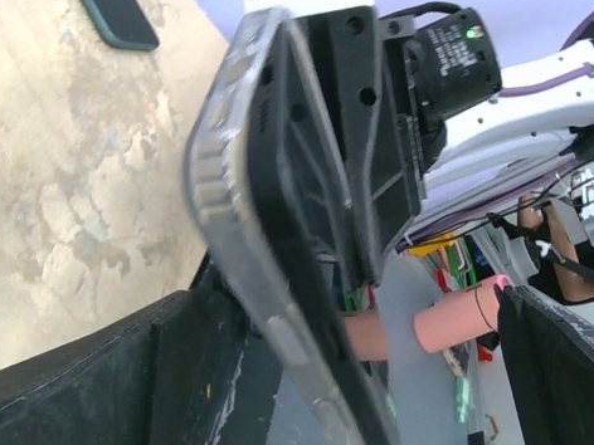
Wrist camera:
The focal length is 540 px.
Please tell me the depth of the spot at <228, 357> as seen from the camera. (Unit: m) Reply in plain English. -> The spot at <228, 357> has a depth from the camera of 0.460 meters.
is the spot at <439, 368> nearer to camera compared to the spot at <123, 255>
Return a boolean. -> false
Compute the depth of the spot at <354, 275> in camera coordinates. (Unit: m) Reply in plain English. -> Measured from the camera, the spot at <354, 275> is 0.189 meters away.
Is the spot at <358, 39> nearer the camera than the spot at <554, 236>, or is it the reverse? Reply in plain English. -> Comparing the spot at <358, 39> with the spot at <554, 236>, the nearer to the camera is the spot at <358, 39>.
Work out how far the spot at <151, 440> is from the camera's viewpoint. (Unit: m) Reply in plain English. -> Seen from the camera, the spot at <151, 440> lies at a depth of 0.118 meters.
